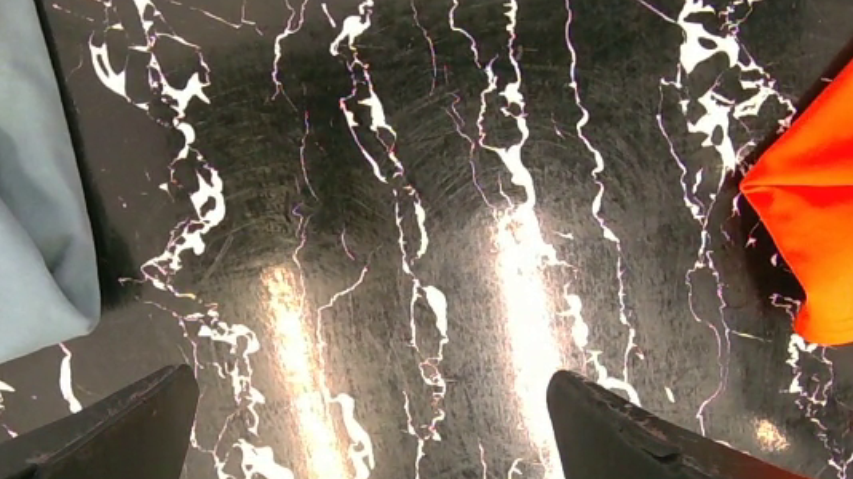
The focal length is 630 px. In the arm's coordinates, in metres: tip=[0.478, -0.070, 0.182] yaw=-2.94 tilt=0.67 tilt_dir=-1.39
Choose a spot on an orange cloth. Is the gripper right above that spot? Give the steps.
Orange cloth: pixel (815, 187)
Spot straight below the gripper: (368, 278)
Gap right in the picture: about 0.206 m
Gap up in the picture: about 0.049 m
Picture right, in the arm's axes = (cos(yaw), sin(yaw)) = (cos(-2.94), sin(-2.94)) = (-0.980, -0.200)
Picture up, in the arm's axes = (-sin(yaw), cos(yaw)) = (0.200, -0.980)
Move = gap right * picture right + gap up * picture up = 0.206 * (-0.980, -0.200) + 0.049 * (0.200, -0.980) = (-0.192, -0.089) m
Target = tip + move = (0.478, -0.070) + (-0.192, -0.089) = (0.286, -0.159) m
Length of the move = sqrt((-0.192)^2 + (-0.089)^2) = 0.212 m
Lined up (within 0.02 m)? 0.212 >= 0.02, so no
